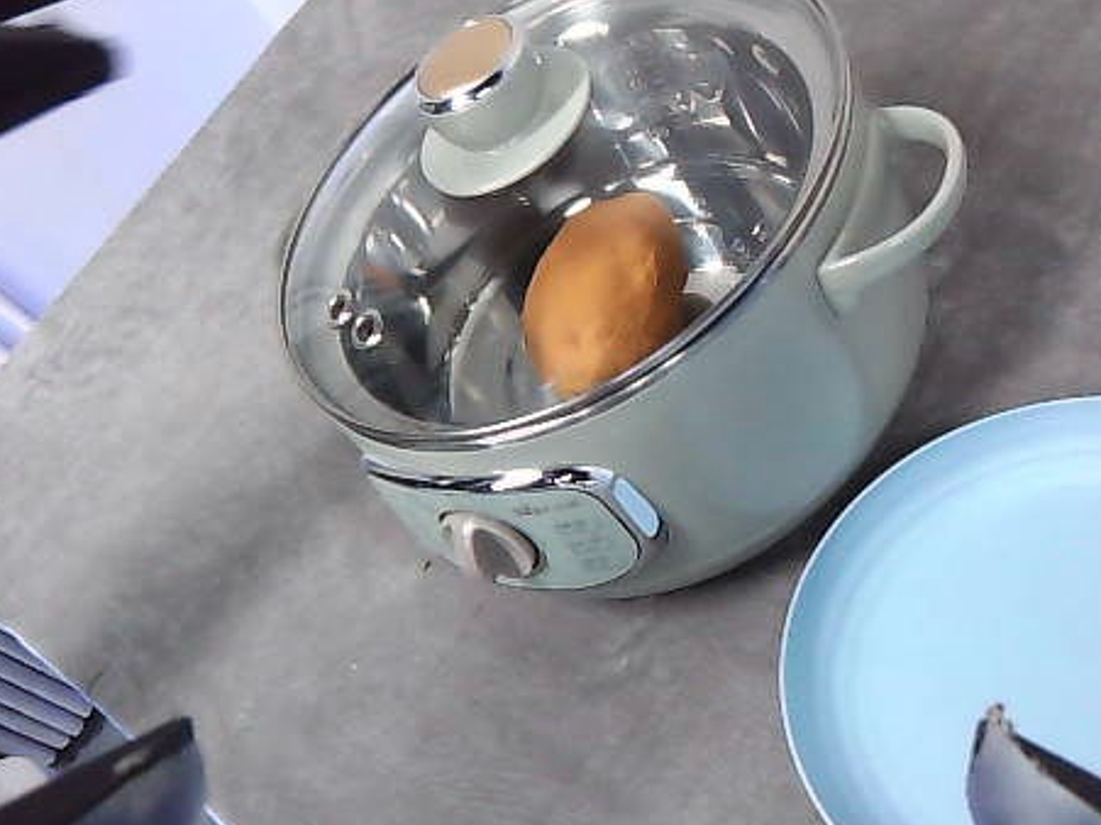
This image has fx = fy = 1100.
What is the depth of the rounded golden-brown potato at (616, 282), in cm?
45.0
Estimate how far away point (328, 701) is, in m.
0.524
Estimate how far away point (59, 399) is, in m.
0.766
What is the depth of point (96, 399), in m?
0.745
